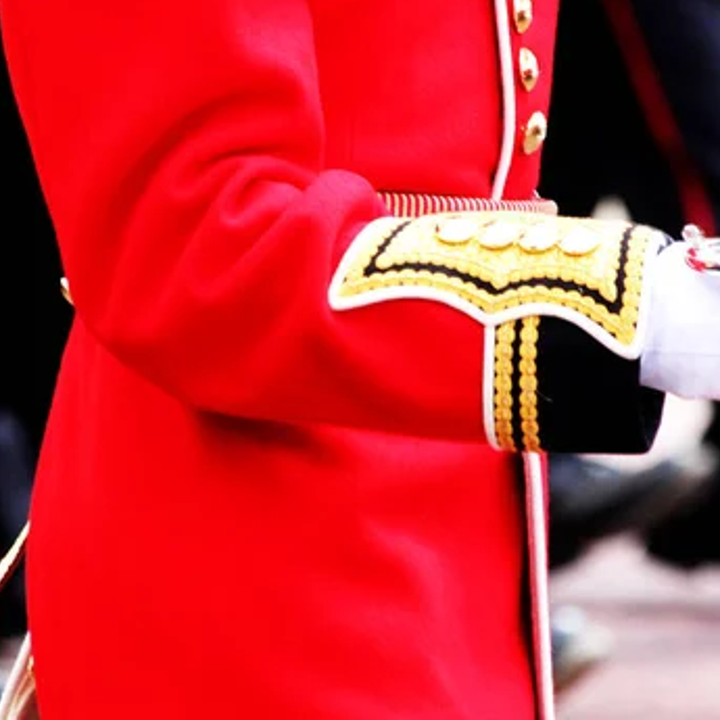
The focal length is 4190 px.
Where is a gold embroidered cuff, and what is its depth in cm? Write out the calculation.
Location: (506, 270)
Edge pixels: (347, 257), (639, 278)
Size in pixels = √((639 − 347)² + (278 − 257)²) = 293 px
True size ≈ 13.8 cm
Depth = focal length × true size / size in pixels = 4190 × 13.8 / 293 = 197.3 cm
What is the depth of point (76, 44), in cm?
202.4
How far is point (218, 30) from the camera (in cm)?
198.5
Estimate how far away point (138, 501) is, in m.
2.142
